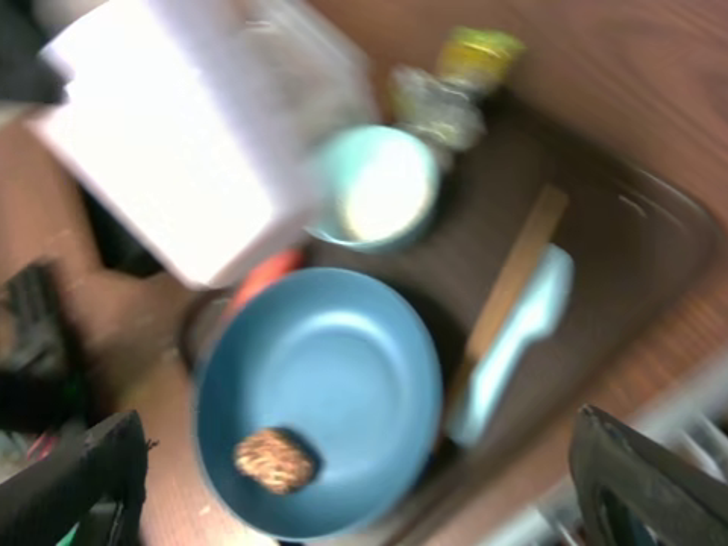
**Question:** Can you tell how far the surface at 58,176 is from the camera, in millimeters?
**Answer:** 682 millimeters.

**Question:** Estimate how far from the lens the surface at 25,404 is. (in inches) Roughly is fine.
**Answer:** 17 inches.

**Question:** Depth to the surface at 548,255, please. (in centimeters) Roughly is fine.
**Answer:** 40 centimeters.

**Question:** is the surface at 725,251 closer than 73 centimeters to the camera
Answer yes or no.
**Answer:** Yes.

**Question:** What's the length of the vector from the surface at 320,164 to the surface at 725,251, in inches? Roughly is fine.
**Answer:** 13 inches.

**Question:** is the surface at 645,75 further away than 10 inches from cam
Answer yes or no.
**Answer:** Yes.

